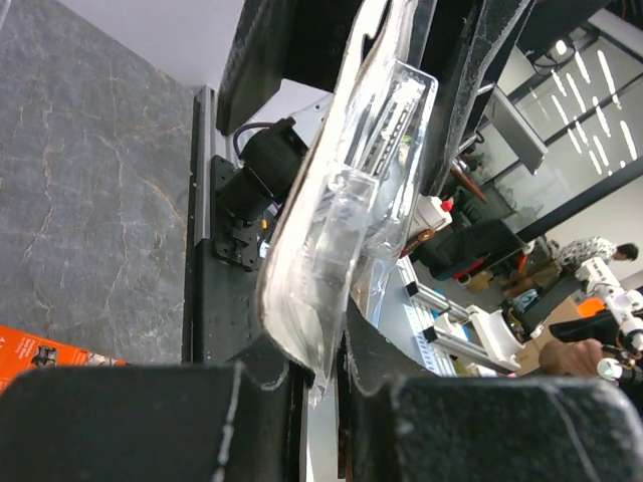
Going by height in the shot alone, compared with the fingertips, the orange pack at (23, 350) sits lower.
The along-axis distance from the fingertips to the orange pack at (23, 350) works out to 29 millimeters.
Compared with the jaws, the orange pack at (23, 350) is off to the left.
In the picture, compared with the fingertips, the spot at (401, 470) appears lower.
